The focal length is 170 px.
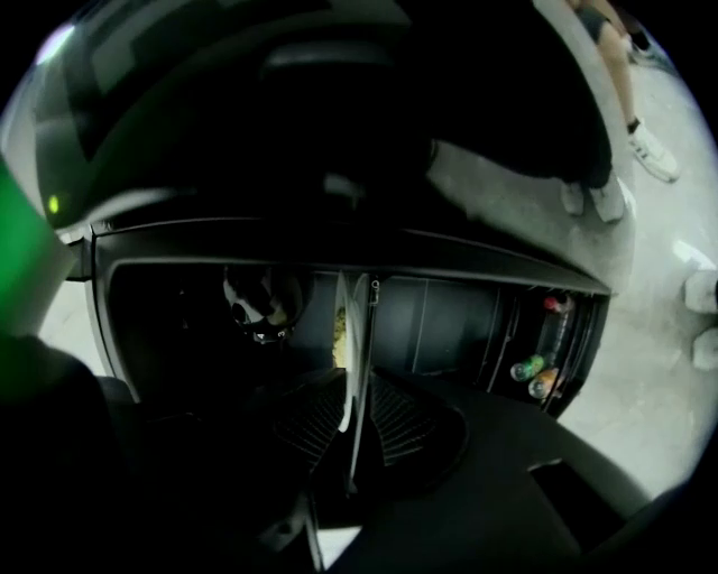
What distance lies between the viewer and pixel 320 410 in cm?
8.4
